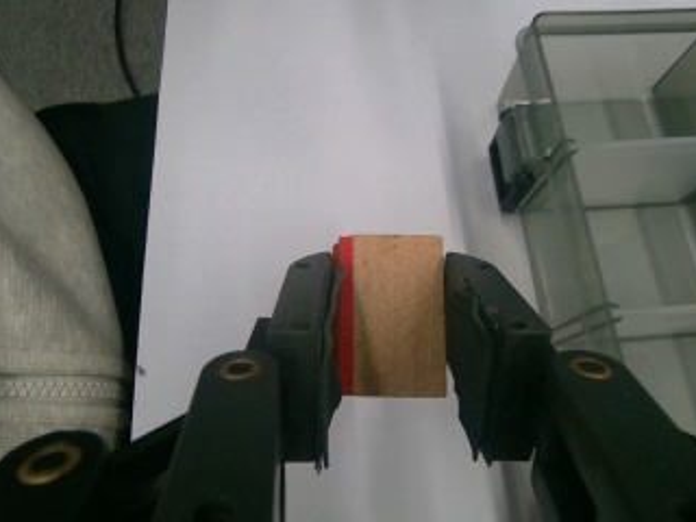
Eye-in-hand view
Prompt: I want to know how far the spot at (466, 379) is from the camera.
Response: Maybe 8.4cm.

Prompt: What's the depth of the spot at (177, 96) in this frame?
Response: That's 18.4cm.

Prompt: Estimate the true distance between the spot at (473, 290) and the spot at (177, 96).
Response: approx 15.2cm

